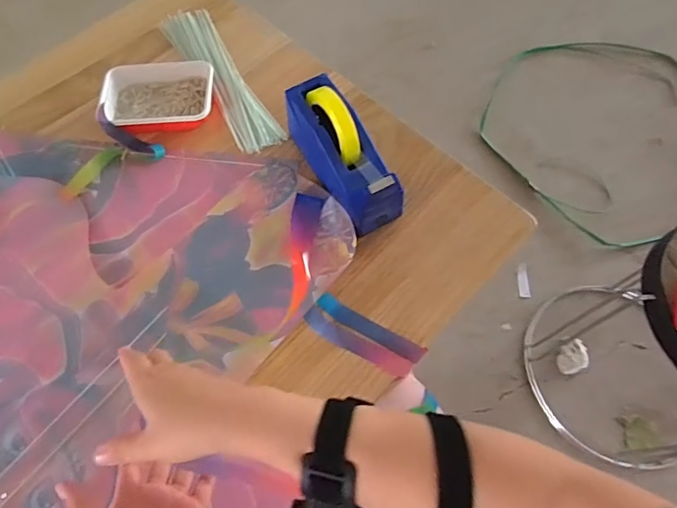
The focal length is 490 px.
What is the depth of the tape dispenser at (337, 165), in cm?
61.8
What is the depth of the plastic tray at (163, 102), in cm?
73.9
